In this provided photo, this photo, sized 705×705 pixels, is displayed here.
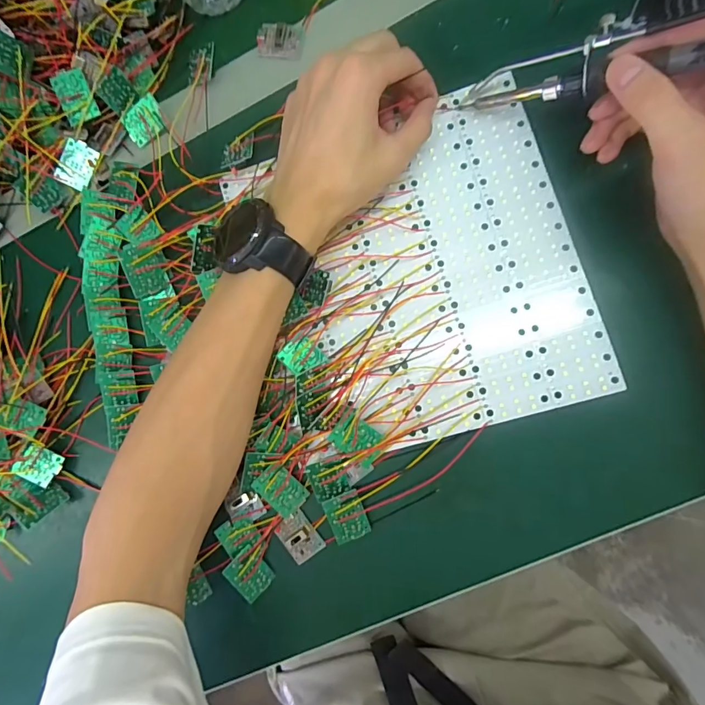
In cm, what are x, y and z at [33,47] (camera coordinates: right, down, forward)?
(-24.7, -23.7, 31.3)

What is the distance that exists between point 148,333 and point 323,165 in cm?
17.7

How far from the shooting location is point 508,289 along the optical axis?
326 millimetres

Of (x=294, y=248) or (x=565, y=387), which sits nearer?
(x=294, y=248)

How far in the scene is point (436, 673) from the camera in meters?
0.419

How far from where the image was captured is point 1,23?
1.002 ft

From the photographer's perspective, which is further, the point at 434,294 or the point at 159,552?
the point at 434,294

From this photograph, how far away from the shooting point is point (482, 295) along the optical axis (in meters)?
0.326

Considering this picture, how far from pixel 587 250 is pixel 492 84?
13.9 centimetres

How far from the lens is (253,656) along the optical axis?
317 millimetres

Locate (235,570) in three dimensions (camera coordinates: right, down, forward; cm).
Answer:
(-8.4, 15.4, 30.3)

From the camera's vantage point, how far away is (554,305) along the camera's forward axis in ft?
1.058

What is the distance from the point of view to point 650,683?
468mm

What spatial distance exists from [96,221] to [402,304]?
249mm

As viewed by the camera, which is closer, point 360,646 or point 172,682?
point 172,682

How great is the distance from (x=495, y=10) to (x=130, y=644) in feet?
1.577

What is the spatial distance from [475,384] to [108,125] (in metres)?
0.356

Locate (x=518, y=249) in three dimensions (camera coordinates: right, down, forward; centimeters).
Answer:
(11.5, -7.3, 32.6)

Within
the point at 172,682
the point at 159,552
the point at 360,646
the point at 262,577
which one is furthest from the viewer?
the point at 360,646

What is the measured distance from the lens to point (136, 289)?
31.0cm

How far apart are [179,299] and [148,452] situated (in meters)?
0.128

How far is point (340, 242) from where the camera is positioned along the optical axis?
0.332 m

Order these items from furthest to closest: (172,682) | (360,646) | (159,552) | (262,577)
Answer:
(360,646), (262,577), (159,552), (172,682)
